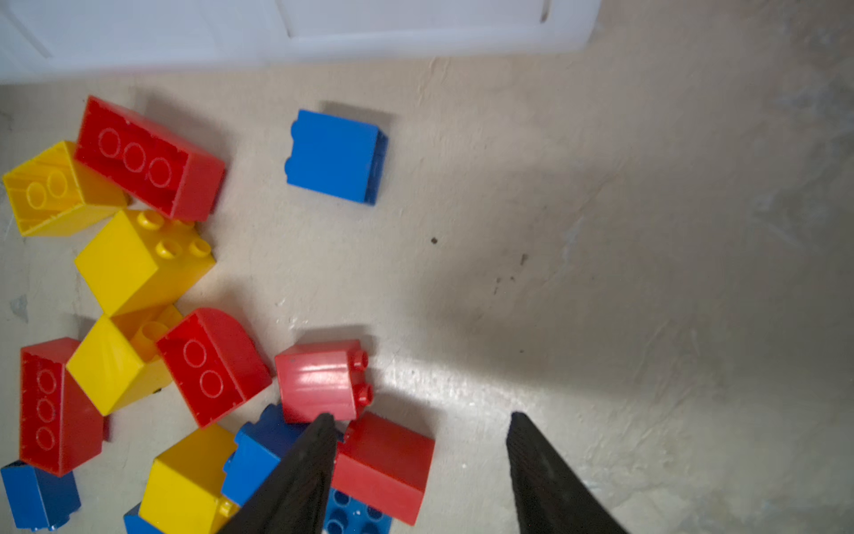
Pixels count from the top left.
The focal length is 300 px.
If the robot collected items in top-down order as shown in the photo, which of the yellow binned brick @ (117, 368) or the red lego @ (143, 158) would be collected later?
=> The yellow binned brick.
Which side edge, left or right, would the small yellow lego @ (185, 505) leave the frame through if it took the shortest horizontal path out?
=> Left.
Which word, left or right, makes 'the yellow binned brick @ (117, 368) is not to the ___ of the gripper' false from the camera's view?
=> Left.
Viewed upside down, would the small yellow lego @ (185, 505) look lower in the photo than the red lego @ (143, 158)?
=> No.
